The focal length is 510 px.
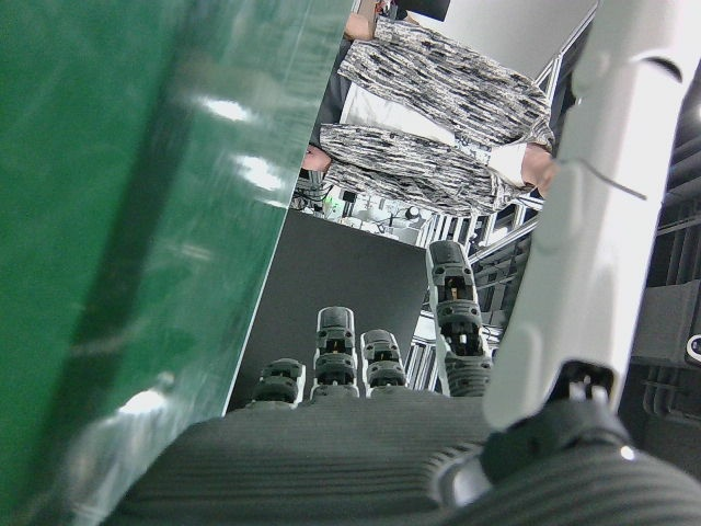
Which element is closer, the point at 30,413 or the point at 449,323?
the point at 30,413

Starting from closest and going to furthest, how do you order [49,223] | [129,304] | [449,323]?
[49,223] < [129,304] < [449,323]

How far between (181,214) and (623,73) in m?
0.08

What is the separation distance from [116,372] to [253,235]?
0.12m

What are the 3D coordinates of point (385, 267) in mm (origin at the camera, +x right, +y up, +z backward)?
(37, -1, -562)

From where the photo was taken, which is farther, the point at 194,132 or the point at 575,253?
the point at 194,132

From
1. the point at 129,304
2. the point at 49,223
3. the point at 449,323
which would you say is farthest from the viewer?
the point at 449,323

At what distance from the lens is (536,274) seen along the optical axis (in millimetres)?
74

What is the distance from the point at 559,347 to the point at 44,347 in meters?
0.07

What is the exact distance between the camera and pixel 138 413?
0.380ft

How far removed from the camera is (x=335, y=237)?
56.5 cm

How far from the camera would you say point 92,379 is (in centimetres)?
8.6

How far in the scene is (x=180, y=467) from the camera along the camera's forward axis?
7.8 centimetres

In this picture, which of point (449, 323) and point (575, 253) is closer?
point (575, 253)

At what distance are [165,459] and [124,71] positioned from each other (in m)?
0.06

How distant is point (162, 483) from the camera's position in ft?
0.25

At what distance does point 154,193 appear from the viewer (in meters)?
0.09

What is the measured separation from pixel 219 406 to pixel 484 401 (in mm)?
201

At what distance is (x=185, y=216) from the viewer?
10.8cm

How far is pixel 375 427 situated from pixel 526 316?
3.2cm

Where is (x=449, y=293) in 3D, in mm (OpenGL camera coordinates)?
(39, -11, -205)

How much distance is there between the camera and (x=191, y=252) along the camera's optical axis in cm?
11.9

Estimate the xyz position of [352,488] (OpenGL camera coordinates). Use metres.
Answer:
(0.000, -0.032, -0.072)
